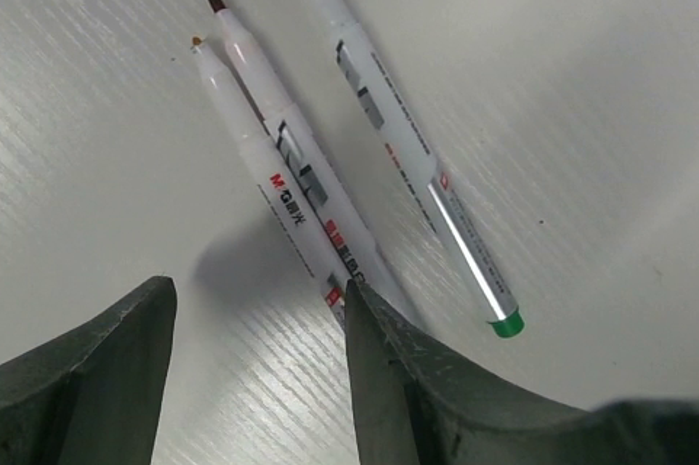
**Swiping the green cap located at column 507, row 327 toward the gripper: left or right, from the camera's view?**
Left

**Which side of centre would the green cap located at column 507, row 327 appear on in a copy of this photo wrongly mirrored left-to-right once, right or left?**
Left

